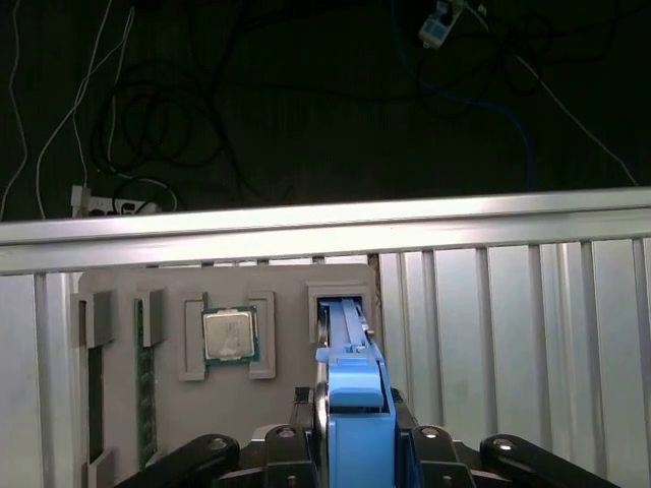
- Please compute the straight-line distance between the point at (426,90) and the grey parts tray at (204,417). (in centimeters)
- approximately 110.8 cm
- Which lies at the greater depth: the disk at (357,391) or the grey parts tray at (204,417)?
- the grey parts tray
- Compared with the point at (265,198), is the slatted table at (488,347) closer to the camera?
- yes
- Which is nearest the camera out of the point at (426,90) and the point at (394,444)?
- the point at (394,444)
- Camera distance of the point at (20,411)? (in centimeters)
- approximately 28.2 cm
- Determine the distance from the disk at (357,391) to the slatted table at (488,347). (in centimeters)
- approximately 20.6 cm
- For this image, determine the depth of the point at (40,121). (in centimeters)
- approximately 111.8 cm
- For this image, determine the depth of the point at (615,241). (in centimeters)
- approximately 30.0 cm
